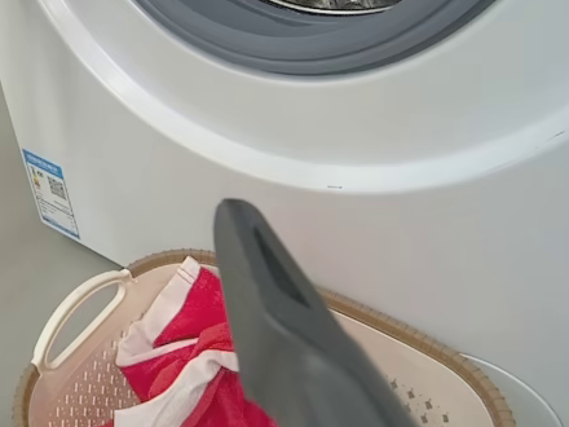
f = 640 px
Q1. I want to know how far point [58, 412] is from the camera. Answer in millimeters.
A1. It's roughly 481 millimeters from the lens.

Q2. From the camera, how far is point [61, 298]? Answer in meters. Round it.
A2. Maybe 0.68 meters.

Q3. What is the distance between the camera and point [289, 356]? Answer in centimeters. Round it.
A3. Around 8 centimeters.

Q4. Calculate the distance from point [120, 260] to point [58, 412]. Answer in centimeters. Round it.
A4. The distance is about 23 centimeters.

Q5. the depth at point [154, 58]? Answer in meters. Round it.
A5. Somewhere near 0.50 meters.

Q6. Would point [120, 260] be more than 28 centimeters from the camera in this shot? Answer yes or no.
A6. yes

